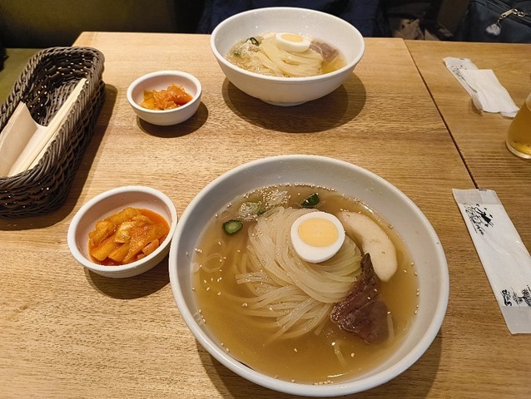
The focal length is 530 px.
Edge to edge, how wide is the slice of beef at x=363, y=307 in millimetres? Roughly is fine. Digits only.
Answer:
40
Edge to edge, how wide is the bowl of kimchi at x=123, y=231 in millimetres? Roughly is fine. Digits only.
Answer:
97
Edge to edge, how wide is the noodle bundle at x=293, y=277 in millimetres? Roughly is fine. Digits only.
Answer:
93
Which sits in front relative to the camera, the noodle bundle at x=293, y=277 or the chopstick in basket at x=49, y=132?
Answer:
noodle bundle
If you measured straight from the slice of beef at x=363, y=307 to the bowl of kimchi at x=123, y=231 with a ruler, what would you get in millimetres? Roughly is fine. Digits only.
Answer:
208
